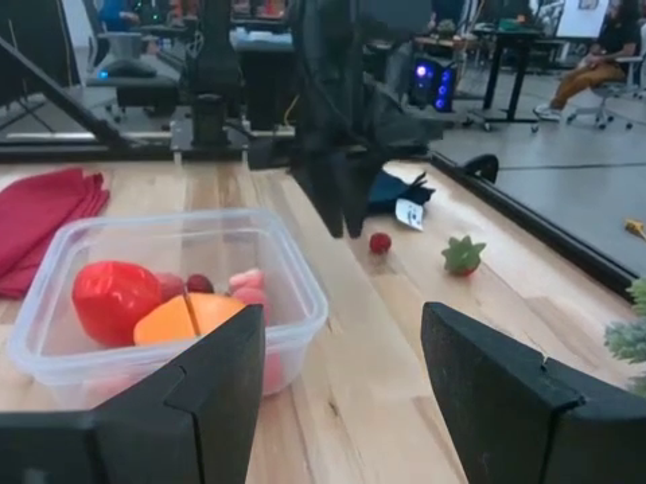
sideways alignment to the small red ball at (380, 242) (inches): right: 2.7
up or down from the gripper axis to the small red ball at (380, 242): down
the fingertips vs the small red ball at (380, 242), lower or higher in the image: lower
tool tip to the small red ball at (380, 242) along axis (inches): 13.0
